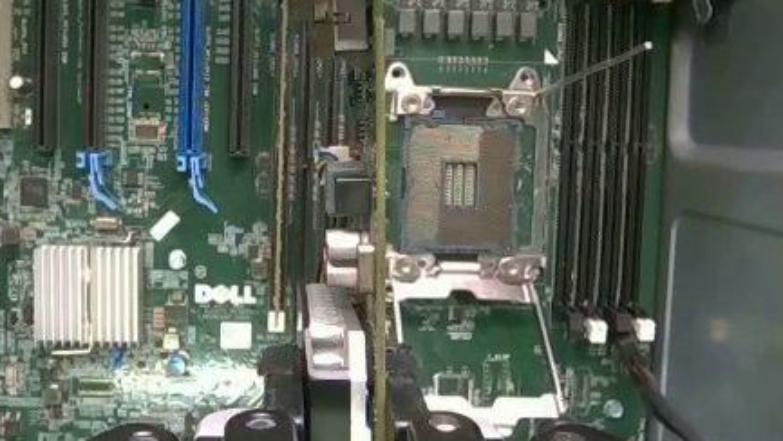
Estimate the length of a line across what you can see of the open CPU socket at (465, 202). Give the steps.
Actual span ≈ 8.6 cm
Endpoints: (465, 89), (465, 291)
Apparent span = 291 − 89 = 202 px
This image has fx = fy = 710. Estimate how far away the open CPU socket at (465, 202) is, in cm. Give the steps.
Distance = focal length × actual span ÷ apparent span = 710 × 8.6 ÷ 202 = 30.2 cm
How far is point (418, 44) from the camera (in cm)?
30.5
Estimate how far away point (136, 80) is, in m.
0.302
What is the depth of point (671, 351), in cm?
30.7
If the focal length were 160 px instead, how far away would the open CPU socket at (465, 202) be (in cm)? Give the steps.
Distance = focal length × actual span ÷ apparent span = 160 × 8.6 ÷ 202 = 6.8 cm
